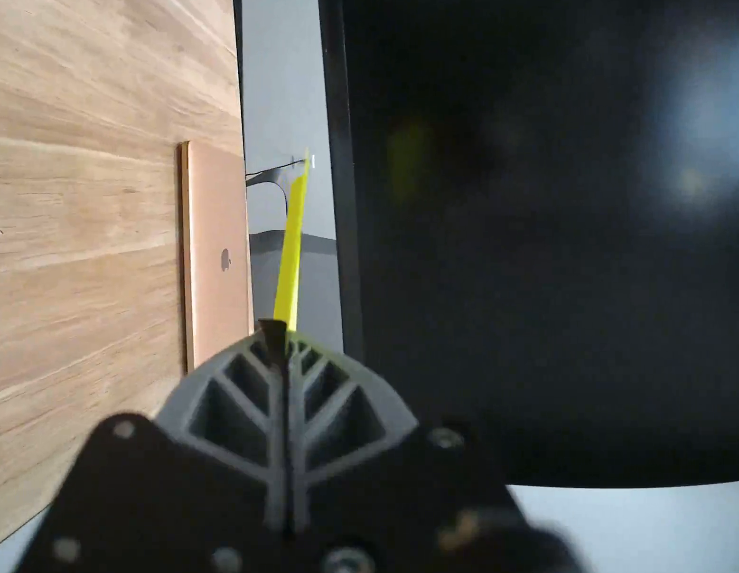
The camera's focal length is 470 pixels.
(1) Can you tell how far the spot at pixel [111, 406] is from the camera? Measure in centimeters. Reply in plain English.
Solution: Relative to the camera, the spot at pixel [111, 406] sits at a depth of 38.7 cm.
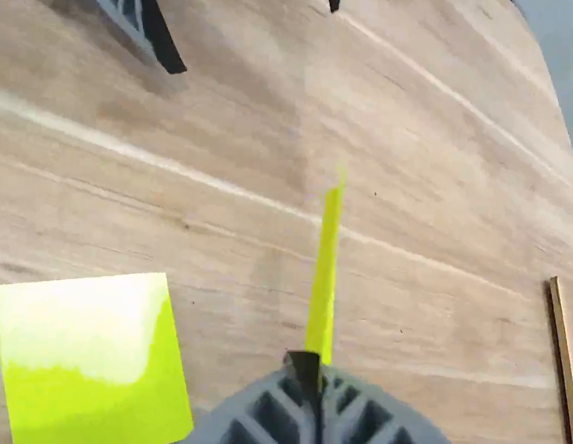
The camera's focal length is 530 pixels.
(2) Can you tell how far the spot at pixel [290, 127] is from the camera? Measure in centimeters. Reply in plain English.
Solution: Relative to the camera, the spot at pixel [290, 127] sits at a depth of 34.9 cm.
